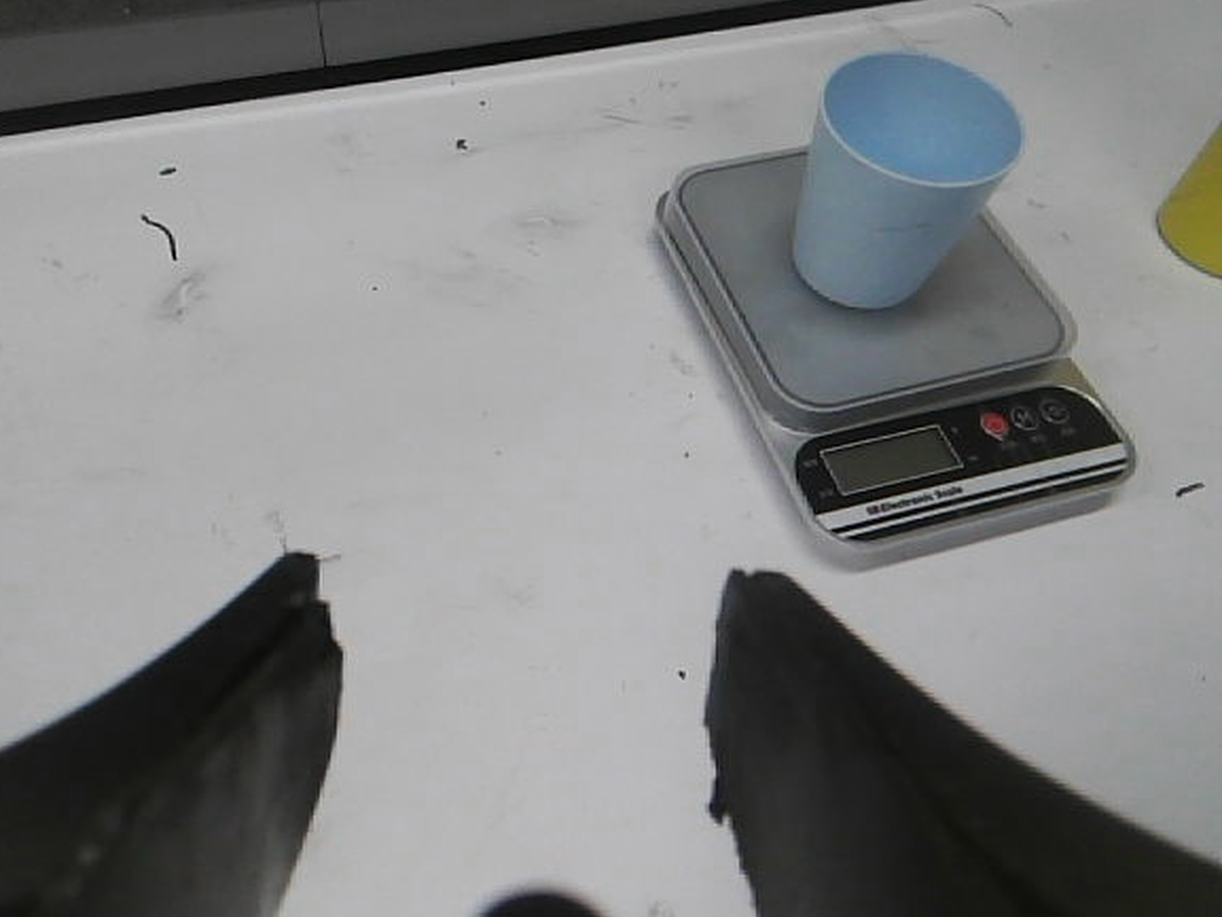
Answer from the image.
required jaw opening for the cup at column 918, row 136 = 2.8 inches
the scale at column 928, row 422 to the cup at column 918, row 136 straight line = 4.6 inches
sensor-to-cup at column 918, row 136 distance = 16.8 inches
